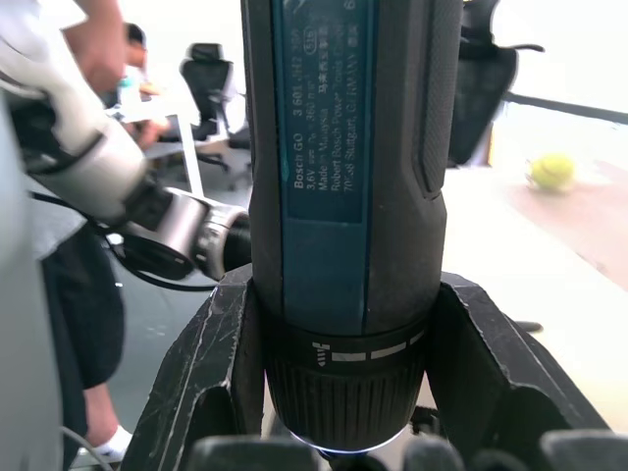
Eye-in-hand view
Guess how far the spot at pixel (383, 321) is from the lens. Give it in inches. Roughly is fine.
3
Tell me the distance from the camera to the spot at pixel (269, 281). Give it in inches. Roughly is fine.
3
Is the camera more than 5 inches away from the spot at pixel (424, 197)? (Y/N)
N
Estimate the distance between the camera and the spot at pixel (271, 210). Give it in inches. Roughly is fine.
3
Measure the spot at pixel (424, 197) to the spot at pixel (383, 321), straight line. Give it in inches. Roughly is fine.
1
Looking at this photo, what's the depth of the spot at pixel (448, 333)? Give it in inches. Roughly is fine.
3
